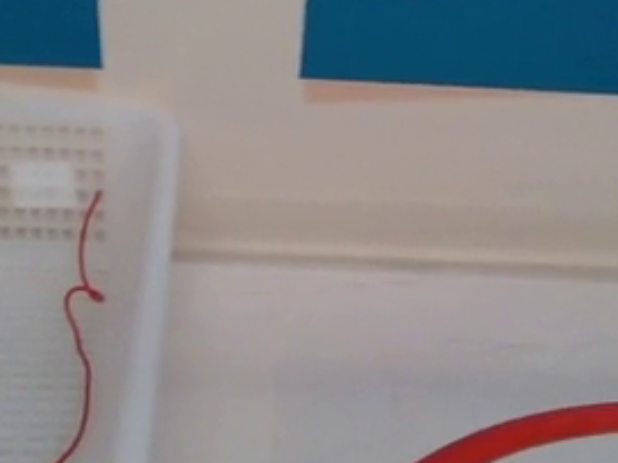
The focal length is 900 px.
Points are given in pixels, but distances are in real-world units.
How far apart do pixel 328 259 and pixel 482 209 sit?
4.50 inches

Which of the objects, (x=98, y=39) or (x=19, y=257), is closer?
(x=98, y=39)

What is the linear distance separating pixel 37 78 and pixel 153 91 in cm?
7.3

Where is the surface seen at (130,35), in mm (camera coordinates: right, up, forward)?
(-109, 120, 546)

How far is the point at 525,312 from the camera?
59.8 centimetres

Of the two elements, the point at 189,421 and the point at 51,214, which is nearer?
the point at 189,421

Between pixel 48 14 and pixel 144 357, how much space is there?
251 millimetres

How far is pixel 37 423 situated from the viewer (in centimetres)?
47.8

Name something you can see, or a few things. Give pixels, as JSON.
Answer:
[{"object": "red cable", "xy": [578, 421]}]

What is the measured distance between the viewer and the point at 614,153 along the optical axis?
0.610 meters

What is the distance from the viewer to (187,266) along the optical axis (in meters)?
0.605

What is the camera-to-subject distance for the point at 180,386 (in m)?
0.516

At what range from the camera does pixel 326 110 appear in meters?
0.581

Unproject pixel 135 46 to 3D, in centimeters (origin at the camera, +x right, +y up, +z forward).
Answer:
(-10.7, 11.4, 55.0)

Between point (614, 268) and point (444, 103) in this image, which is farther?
point (614, 268)

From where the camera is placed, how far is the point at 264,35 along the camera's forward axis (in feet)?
1.803

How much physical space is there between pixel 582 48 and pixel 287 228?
0.228 m

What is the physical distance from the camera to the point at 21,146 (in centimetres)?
56.6
